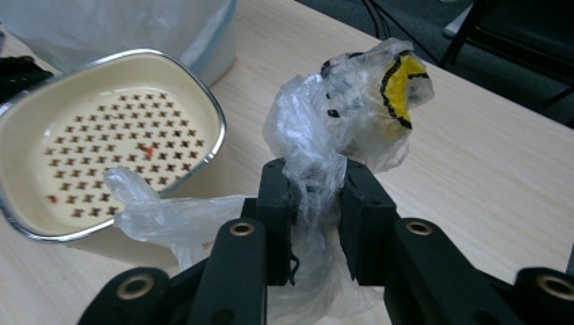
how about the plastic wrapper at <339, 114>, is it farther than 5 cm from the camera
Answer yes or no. Yes.
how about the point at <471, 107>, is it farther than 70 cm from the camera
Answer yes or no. No.
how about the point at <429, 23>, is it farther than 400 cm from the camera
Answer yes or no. No.
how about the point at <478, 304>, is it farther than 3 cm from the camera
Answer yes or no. Yes.
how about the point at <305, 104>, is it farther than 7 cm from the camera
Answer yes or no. Yes.
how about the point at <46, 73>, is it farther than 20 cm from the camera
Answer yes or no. Yes.
